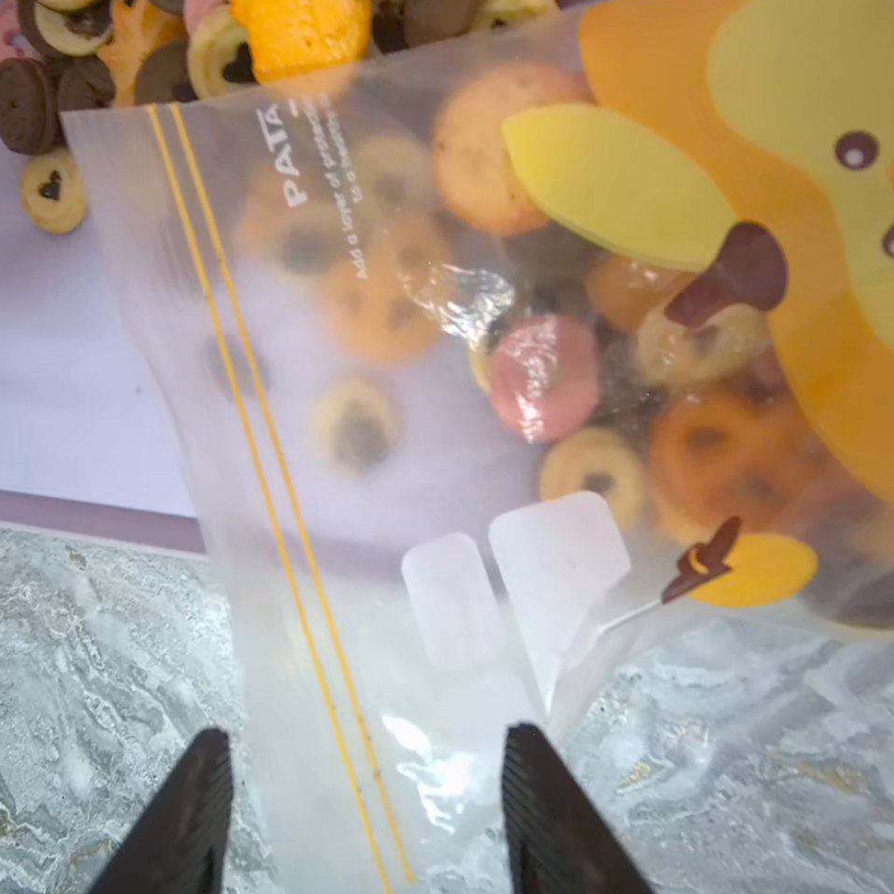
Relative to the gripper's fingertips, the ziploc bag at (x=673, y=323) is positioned 3 inches right, 2 inches up and 3 inches forward.
